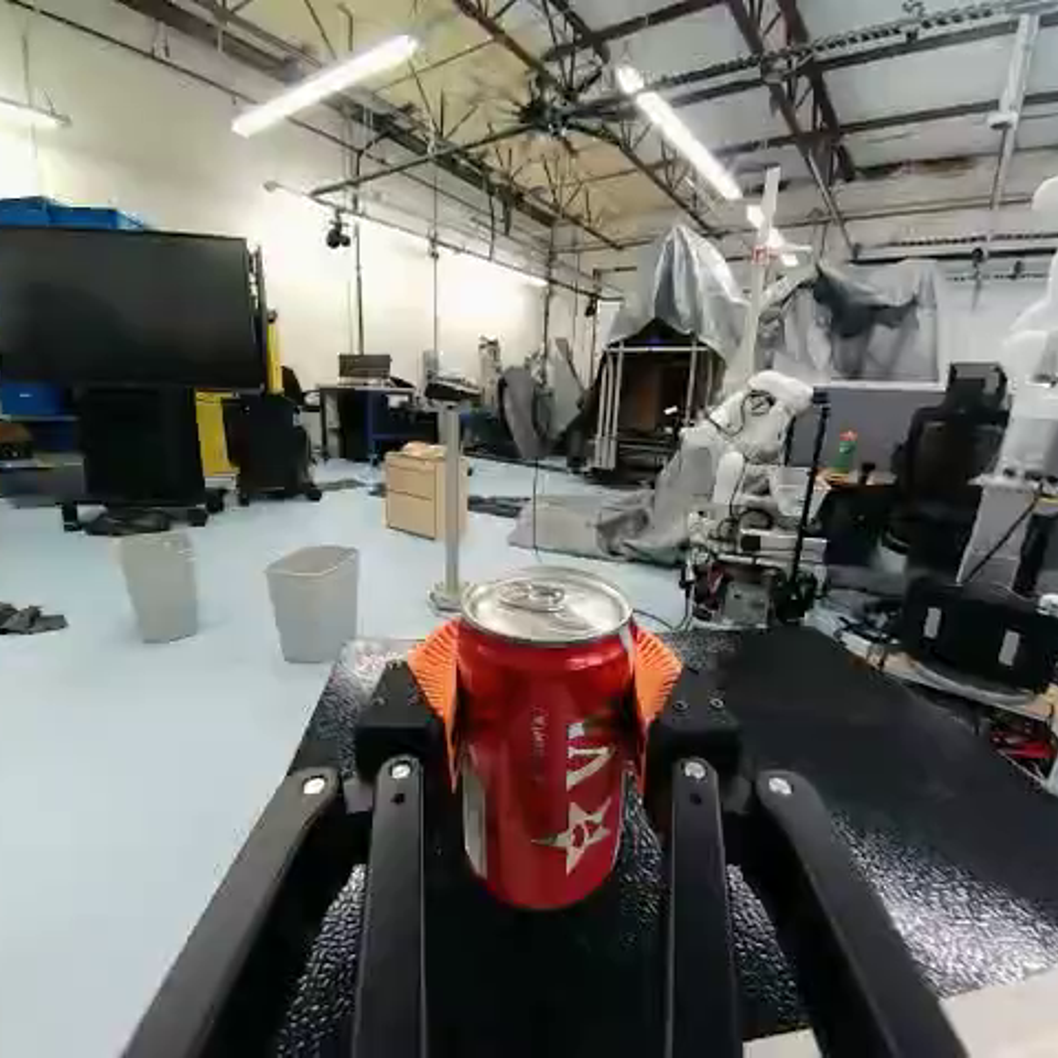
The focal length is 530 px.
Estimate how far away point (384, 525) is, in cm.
398.5
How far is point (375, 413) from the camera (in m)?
6.57
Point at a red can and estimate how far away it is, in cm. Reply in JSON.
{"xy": [538, 794], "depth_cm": 16.4}
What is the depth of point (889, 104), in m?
5.49
